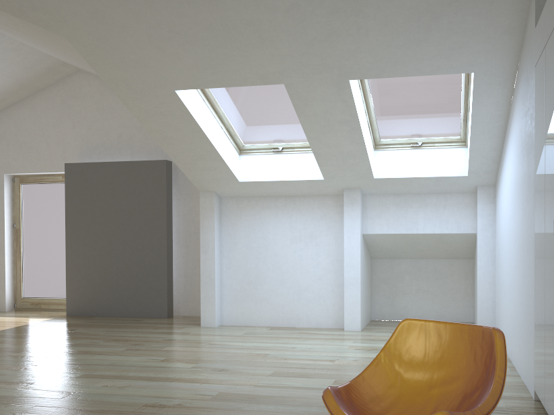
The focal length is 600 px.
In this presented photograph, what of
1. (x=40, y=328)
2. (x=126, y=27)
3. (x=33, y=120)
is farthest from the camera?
(x=33, y=120)

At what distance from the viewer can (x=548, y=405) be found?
3242 mm

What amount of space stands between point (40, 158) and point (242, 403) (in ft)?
22.6

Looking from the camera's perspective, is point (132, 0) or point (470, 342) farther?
point (132, 0)

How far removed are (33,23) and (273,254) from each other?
3.73 metres

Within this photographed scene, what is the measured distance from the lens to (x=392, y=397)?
2.55m

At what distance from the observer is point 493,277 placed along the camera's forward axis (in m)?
6.63

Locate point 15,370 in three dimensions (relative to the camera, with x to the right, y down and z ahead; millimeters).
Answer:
(-2203, 1384, 5158)

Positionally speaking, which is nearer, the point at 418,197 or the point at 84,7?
the point at 84,7

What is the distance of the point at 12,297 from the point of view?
9.78 metres

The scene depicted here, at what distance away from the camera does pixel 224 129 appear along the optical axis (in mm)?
6855

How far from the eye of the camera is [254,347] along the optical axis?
6044 millimetres

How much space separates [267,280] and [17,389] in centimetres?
359

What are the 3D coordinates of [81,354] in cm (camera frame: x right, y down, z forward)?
(-188, 142, 581)

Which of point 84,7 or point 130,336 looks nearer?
point 84,7

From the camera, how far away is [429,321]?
267 centimetres

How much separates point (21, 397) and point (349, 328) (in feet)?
12.8

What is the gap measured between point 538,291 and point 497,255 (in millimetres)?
2777

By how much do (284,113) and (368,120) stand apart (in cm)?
92

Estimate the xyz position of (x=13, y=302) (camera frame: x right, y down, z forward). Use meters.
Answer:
(-4.18, 1.53, 9.78)

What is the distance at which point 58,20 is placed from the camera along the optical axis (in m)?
5.01

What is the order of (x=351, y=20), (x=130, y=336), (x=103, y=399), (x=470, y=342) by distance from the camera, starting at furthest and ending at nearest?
(x=130, y=336) → (x=351, y=20) → (x=103, y=399) → (x=470, y=342)

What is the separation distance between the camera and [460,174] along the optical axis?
259 inches
